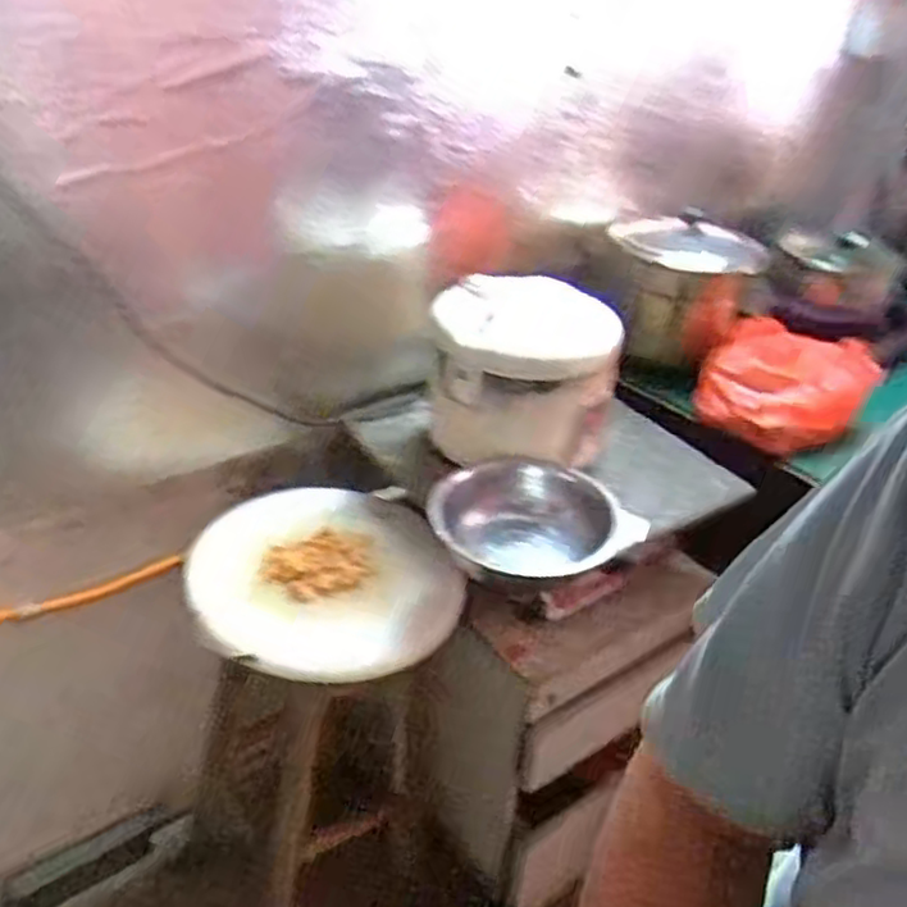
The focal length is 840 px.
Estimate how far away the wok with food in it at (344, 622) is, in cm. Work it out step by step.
Opposite edges: (183, 581), (467, 581)
Actual size ≈ 40.5 cm
Apparent size = 467 - 183 = 284 px
Distance from the camera = focal length · actual size / apparent size = 840 · 40.5 / 284 = 119.8 cm
